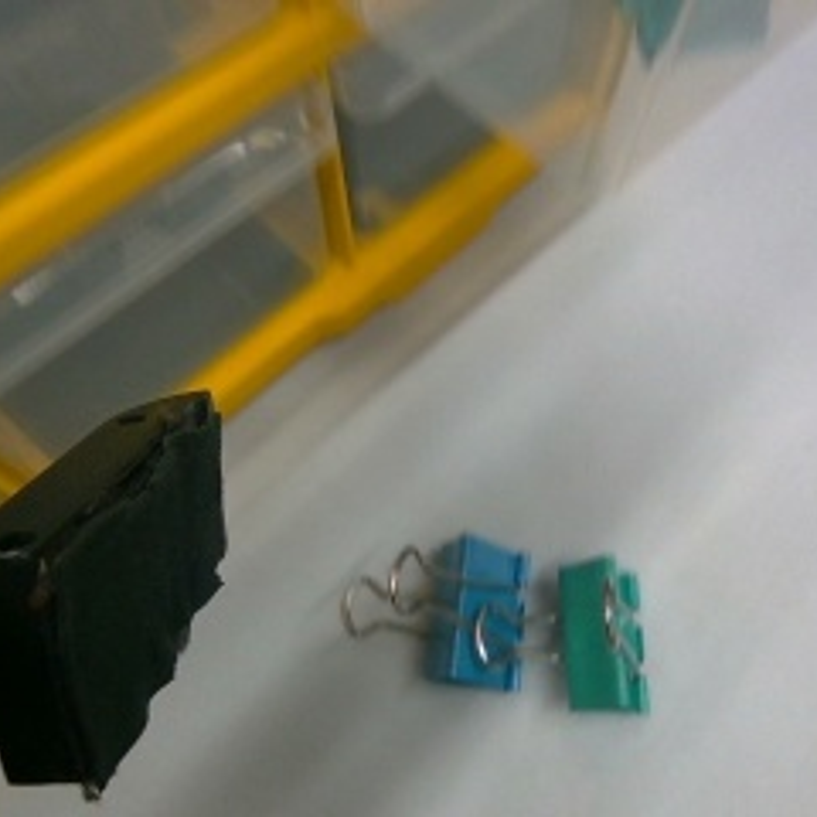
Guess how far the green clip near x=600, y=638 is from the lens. About 21cm.
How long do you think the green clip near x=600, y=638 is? About 4cm.
